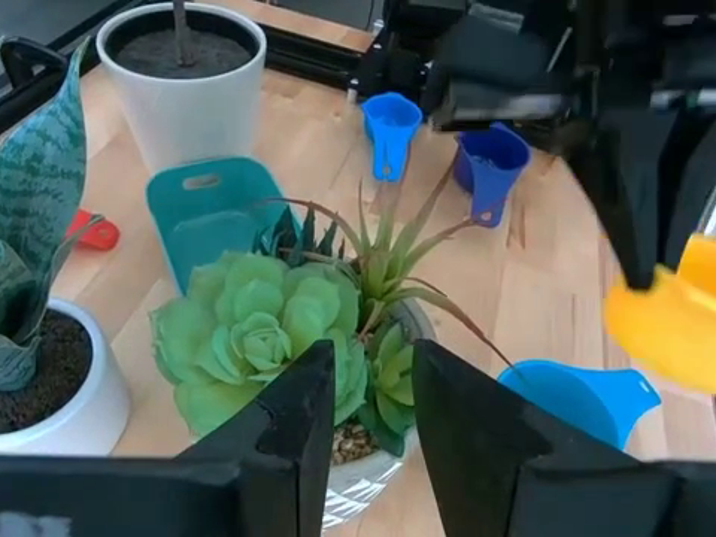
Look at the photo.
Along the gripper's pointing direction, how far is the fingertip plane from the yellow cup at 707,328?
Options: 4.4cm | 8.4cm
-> 8.4cm
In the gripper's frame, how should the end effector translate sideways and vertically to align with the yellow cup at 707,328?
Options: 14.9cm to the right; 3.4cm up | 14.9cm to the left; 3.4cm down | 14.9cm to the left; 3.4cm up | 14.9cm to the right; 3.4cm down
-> 14.9cm to the right; 3.4cm down
